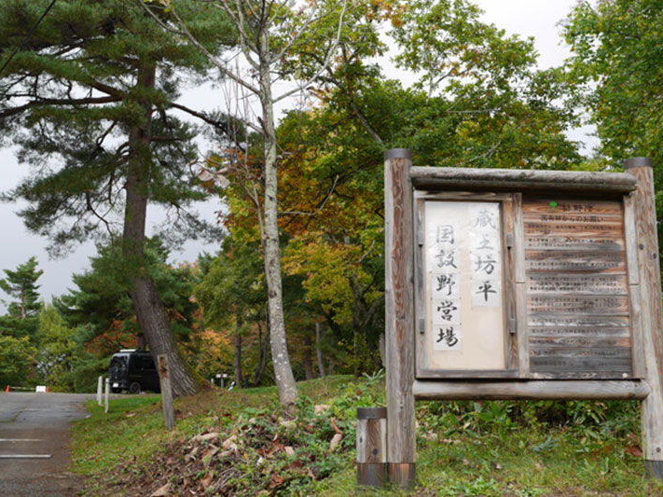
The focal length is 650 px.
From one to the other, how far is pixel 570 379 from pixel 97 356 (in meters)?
38.6

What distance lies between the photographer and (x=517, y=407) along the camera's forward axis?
644 centimetres

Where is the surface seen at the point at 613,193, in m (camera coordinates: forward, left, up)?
(5.30, -2.28, 0.45)

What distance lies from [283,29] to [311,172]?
3.71 meters

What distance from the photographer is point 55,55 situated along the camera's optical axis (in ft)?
47.6

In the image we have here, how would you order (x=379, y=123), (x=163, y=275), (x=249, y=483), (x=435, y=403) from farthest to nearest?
1. (x=163, y=275)
2. (x=379, y=123)
3. (x=435, y=403)
4. (x=249, y=483)

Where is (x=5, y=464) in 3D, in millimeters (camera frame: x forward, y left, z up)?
(9475, 4832, -3203)

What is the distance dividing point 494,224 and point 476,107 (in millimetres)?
13579

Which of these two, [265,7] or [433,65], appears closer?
[265,7]

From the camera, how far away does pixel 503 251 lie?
5.12 m

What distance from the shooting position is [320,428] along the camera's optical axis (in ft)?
21.6

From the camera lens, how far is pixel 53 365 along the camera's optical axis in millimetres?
51298

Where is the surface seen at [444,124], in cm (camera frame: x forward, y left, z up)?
(1501, -260, 286)

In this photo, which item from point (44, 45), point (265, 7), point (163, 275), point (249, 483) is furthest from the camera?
point (163, 275)

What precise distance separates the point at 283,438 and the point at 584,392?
2989mm

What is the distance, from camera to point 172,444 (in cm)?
883

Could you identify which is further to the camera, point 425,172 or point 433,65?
point 433,65

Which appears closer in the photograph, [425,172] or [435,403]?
[425,172]

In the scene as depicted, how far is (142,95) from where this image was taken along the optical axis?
46.6ft

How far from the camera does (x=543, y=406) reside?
6.37 m

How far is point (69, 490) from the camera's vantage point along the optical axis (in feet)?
25.8

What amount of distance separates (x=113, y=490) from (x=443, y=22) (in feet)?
47.3

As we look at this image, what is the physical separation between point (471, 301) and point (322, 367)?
28.0 metres
